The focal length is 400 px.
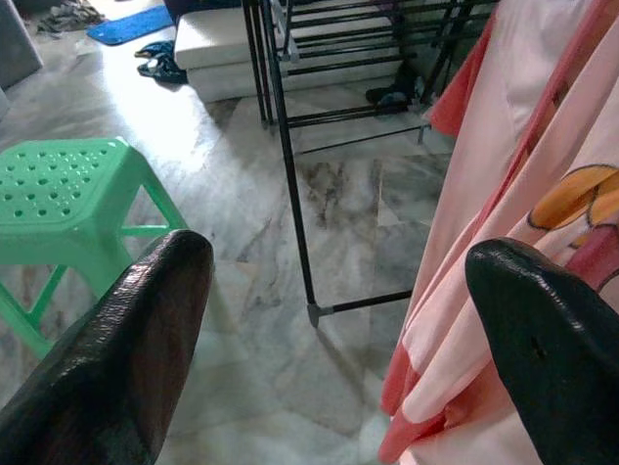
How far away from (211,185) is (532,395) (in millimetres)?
1137

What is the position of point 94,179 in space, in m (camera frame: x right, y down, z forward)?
(-0.334, -0.082, 0.611)

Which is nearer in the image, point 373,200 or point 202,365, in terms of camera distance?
point 202,365

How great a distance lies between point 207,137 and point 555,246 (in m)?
1.26

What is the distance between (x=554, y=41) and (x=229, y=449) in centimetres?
76.0

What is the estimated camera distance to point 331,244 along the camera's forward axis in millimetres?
988

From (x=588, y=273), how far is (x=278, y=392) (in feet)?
2.33

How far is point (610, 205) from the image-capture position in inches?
5.63

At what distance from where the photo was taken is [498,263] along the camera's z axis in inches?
3.45

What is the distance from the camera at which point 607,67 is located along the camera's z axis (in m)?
0.17

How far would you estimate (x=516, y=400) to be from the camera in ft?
0.26

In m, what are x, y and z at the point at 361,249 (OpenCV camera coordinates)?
(0.127, 0.042, 0.972)

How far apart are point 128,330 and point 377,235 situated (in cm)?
95.4

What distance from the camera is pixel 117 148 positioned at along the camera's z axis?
26.32 inches

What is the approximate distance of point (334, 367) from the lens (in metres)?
0.79

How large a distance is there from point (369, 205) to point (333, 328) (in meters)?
0.37

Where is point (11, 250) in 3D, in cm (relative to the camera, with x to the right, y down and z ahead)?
(-42.6, 2.5, 56.2)

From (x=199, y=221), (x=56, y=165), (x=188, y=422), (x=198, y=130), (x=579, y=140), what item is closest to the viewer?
(x=579, y=140)

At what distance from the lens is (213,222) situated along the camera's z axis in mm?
1057

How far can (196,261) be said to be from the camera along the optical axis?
89 mm

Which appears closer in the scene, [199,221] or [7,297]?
[7,297]

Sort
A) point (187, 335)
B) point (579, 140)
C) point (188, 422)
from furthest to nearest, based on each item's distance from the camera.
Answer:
point (188, 422) > point (579, 140) > point (187, 335)

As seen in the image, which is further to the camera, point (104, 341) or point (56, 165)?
point (56, 165)
